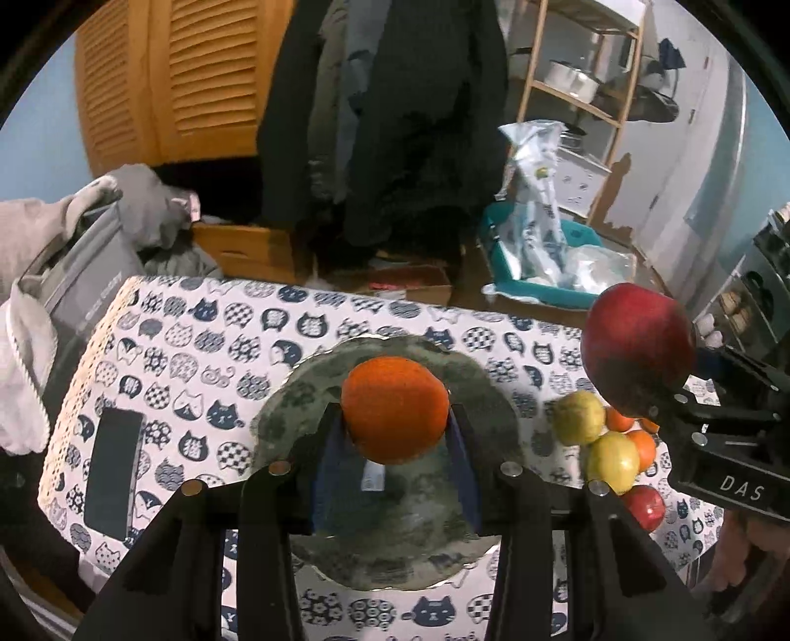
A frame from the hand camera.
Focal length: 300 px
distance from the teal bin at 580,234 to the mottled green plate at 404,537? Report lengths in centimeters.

81.3

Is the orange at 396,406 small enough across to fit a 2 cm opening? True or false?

false

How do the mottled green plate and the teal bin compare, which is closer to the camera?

mottled green plate

